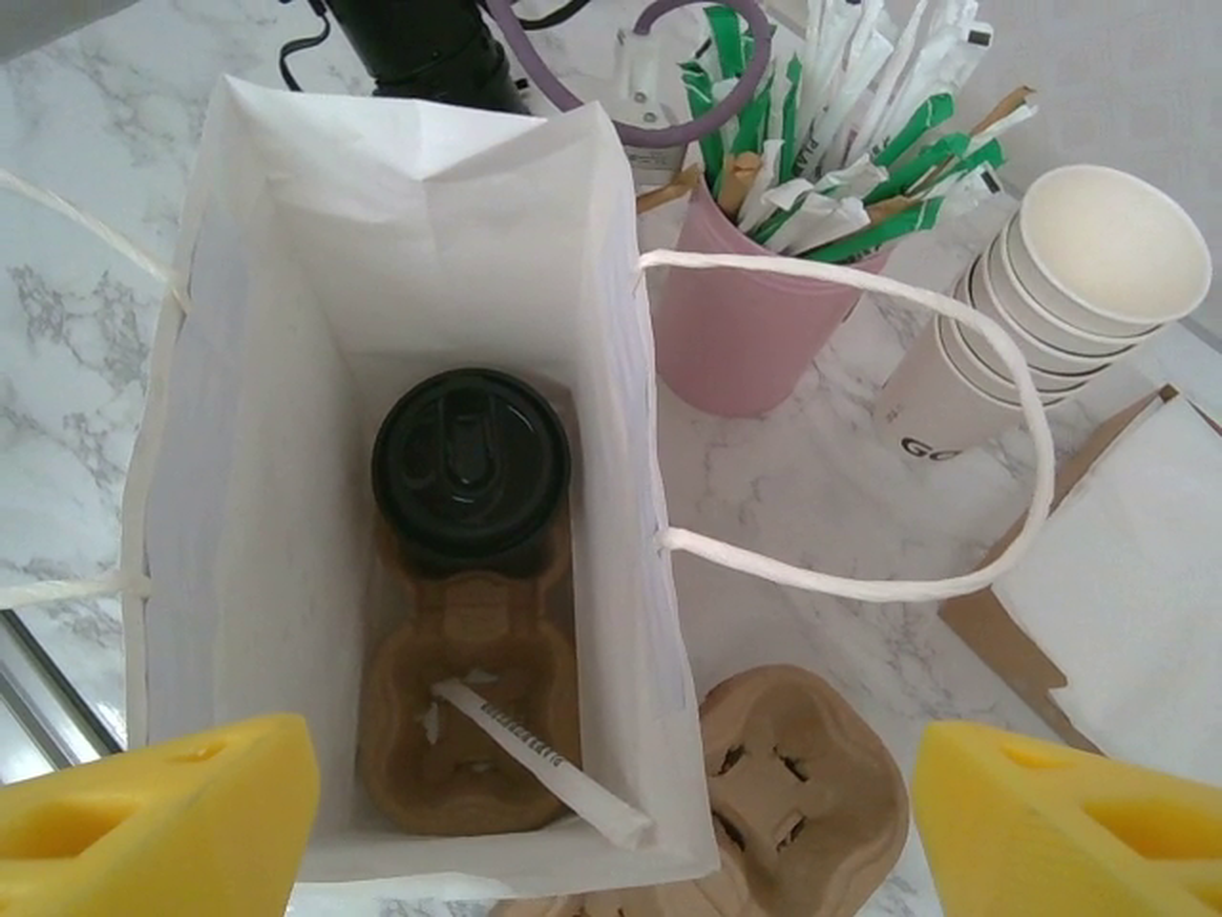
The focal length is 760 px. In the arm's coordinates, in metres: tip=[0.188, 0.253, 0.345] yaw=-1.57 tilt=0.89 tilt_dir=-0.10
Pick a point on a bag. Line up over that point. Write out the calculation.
Bag: at (249, 287)
Spot straight below the gripper: (550, 787)
Gap right in the picture ≈ -0.105 m
Gap up in the picture ≈ 0.144 m
Picture right, in the arm's axes = (cos(yaw), sin(yaw)) = (cos(-1.57), sin(-1.57)) = (0.001, -1.000)
Picture up, in the arm's axes = (-sin(yaw), cos(yaw)) = (1.000, 0.001)
Move = gap right · picture right + gap up · picture up = -0.105 · (0.001, -1.000) + 0.144 · (1.000, 0.001) = (0.144, 0.105) m
New position = tip + move = (0.188, 0.253) + (0.144, 0.105) = (0.332, 0.358) m
Length of the move = √(0.144² + 0.105²) = 0.178 m
Already lined up (within 0.02 m)? 0.178 ≥ 0.02, so no
